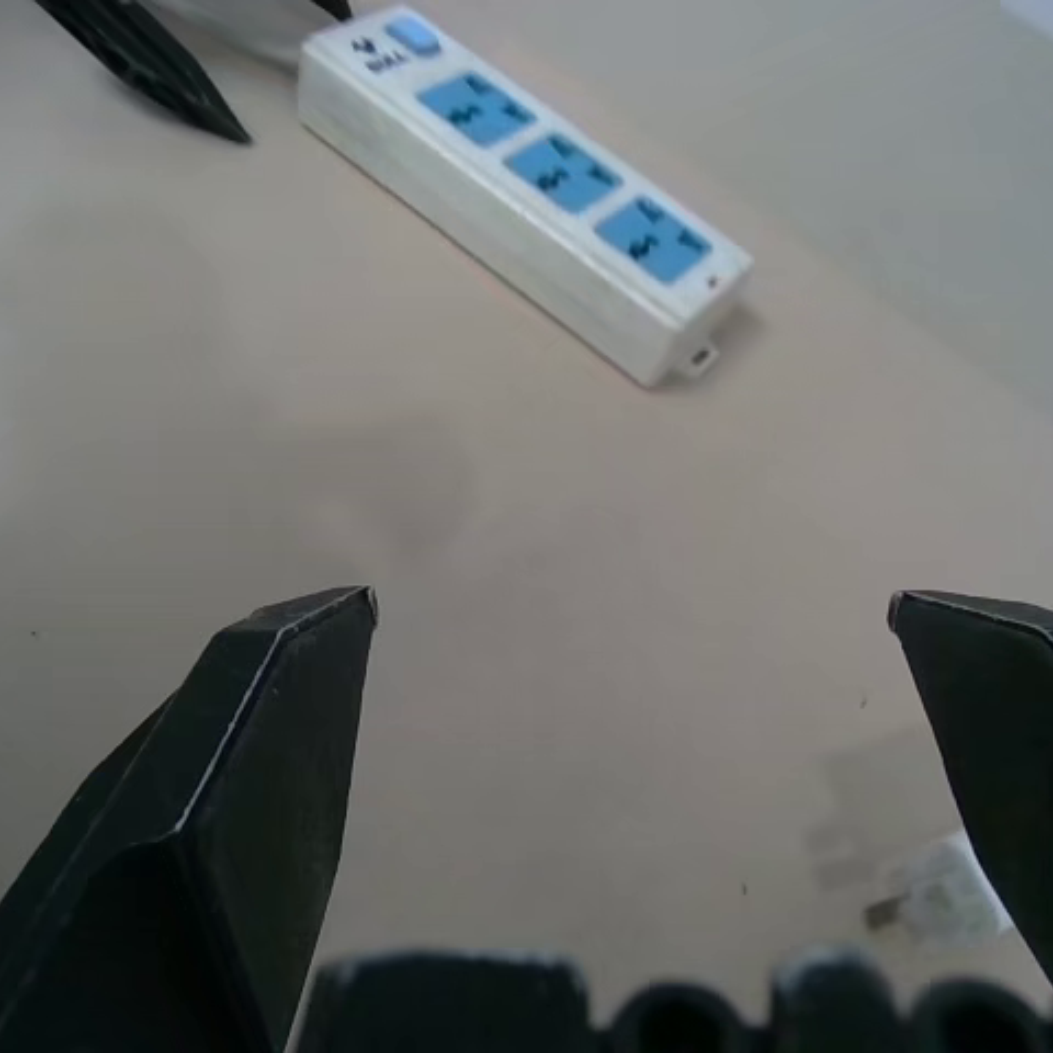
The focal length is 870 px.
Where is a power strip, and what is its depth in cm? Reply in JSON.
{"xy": [562, 218], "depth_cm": 30.4}
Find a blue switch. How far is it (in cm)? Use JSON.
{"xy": [420, 38], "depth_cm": 33.0}
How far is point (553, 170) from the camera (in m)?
0.316
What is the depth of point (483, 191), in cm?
30.6
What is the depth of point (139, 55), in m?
0.300
